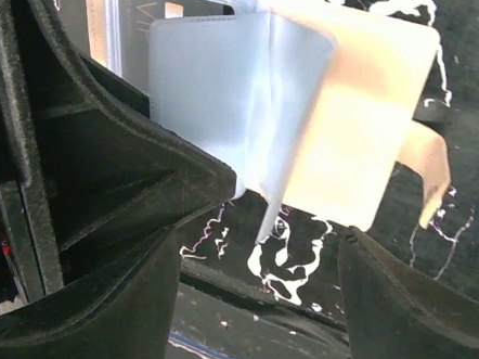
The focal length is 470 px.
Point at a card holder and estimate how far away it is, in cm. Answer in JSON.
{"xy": [237, 65], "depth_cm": 20.7}
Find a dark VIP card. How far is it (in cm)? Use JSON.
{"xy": [149, 3], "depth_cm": 20.3}
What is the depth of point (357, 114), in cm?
20.7
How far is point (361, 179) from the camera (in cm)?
22.4
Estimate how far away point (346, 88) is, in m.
0.20
